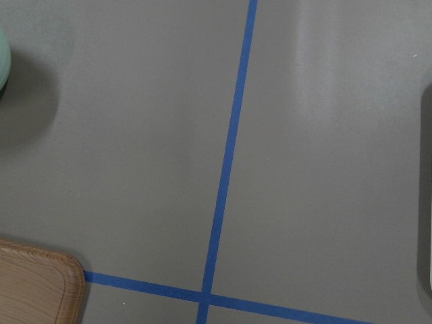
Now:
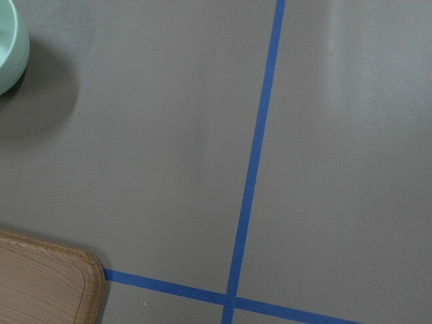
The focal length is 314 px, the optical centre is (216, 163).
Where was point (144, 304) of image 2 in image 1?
[123, 303]
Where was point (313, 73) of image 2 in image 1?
[281, 81]
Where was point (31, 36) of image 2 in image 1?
[12, 49]
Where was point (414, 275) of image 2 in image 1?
[376, 268]
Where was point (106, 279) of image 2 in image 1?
[86, 280]
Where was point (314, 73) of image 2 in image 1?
[282, 82]
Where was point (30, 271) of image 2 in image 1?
[12, 274]
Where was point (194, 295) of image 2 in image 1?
[170, 294]
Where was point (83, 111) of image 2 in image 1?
[63, 120]
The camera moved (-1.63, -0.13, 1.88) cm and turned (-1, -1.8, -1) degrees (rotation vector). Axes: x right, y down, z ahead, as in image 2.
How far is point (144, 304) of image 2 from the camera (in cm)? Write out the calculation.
Match in image 1: (123, 303)
Lens distortion: small
Corrected for the turn = (123, 303) rotated by (1, 1.8, 1) degrees = (132, 294)
Parallax in x = 132 - 144 = -12 px
Pixels from centre = 132 - 216 = -84 px
Depth = (focal length * move right - pixels from centre * move ahead) / parallax = (314 * (-1.63) - (-84) * 1.88) / (-12) = (-511.82 - (-157.92)) / (-12) = -353.9 / (-12) = 29.5 cm
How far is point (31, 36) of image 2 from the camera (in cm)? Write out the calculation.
Match in image 1: (12, 49)
Lens distortion: small
Corrected for the turn = (12, 49) rotated by (1, 1.8, 1) degrees = (27, 42)
Parallax in y = 42 - 36 = 6 px, too small to triangulate
Depth by eye ≈ 36.8 cm
